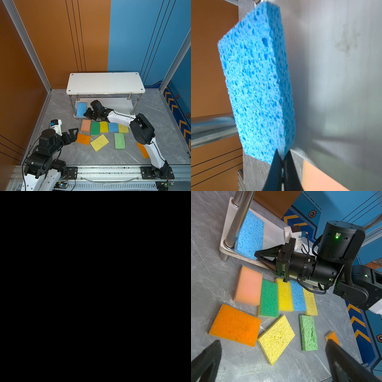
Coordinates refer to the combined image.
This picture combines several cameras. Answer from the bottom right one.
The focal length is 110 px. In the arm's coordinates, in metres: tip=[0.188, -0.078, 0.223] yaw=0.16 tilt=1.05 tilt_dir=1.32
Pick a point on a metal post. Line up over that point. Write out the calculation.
Metal post: pixel (239, 219)
Going straight down, the gripper lands at: (219, 343)
Offset right in the picture ~ -0.034 m, ignoring height (the point only appears right of the landing spot because of the viewpoint)
Offset up in the picture ~ 0.213 m
Picture right, in the arm's axes = (cos(yaw), sin(yaw)) = (cos(0.16), sin(0.16)) = (0.987, 0.159)
Picture up, in the arm's axes = (-sin(yaw), cos(yaw)) = (-0.159, 0.987)
Move = offset right * picture right + offset up * picture up = -0.034 * (0.987, 0.159) + 0.213 * (-0.159, 0.987) = (-0.067, 0.205) m
New position = tip + move = (0.188, -0.078) + (-0.067, 0.205) = (0.121, 0.127) m
Length of the move = sqrt((-0.067)**2 + 0.205**2) = 0.216 m
Lined up already (within 0.02 m)? 0.216 >= 0.02, so no
